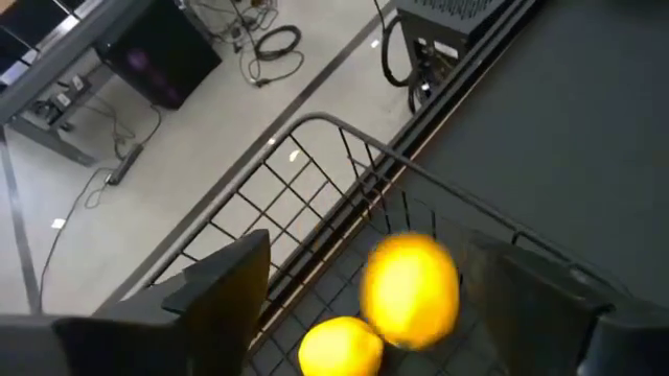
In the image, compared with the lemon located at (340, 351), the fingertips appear higher.
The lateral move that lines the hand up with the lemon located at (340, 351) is 0.8 cm left.
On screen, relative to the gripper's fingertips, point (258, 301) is lower.
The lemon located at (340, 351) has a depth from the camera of 24.1 cm.
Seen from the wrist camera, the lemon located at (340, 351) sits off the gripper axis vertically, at 13.4 cm down.
